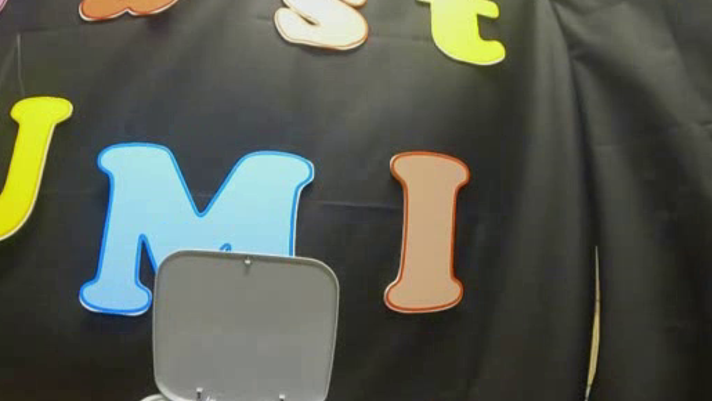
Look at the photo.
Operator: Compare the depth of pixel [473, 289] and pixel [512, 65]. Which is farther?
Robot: pixel [512, 65]
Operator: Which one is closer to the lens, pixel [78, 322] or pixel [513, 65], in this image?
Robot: pixel [78, 322]
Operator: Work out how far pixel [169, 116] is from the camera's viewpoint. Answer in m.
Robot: 0.648m
